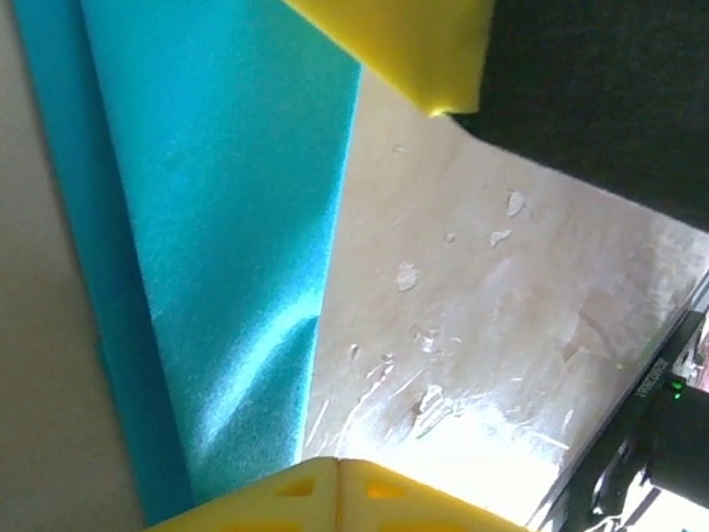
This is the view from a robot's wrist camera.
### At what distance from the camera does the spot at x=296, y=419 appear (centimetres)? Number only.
10.5

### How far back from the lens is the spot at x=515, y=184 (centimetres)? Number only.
15.4

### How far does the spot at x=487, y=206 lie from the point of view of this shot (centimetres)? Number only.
14.5

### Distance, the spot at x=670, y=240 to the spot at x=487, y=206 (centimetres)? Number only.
20.7

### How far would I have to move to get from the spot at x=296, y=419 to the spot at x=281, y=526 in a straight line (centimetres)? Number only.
3.5

